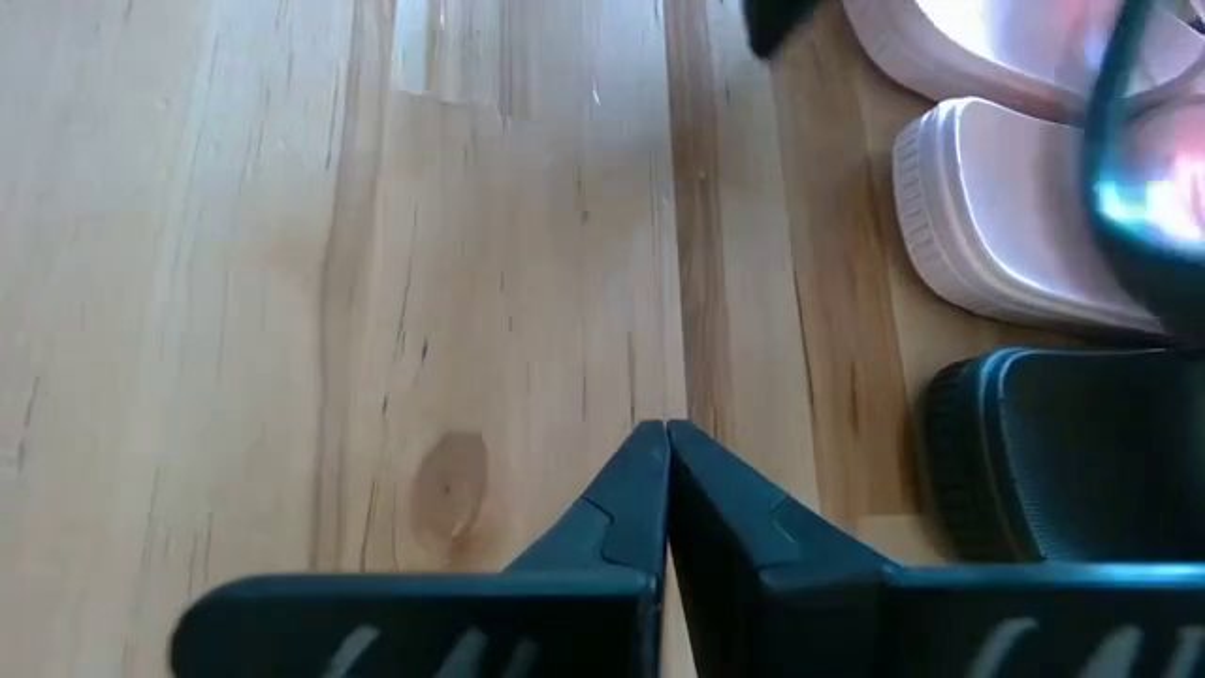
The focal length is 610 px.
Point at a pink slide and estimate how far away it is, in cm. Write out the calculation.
Position in the image: (1002, 247)
Opposite edges: (953, 99), (1049, 325)
Size in the image = √((1049 - 953)² + (325 - 99)²) = 246 px
Real size ≈ 9.6 cm
Depth = focal length × real size / size in the image = 610 × 9.6 / 246 = 23.8 cm
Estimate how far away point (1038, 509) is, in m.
0.18
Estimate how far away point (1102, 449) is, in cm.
20.0
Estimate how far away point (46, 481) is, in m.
0.12
